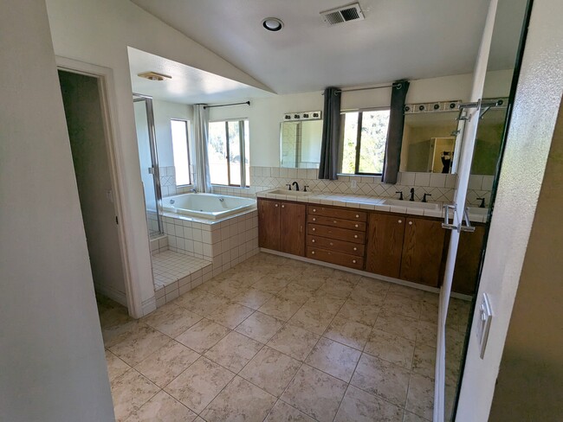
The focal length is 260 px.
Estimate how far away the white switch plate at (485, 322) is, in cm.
63.7
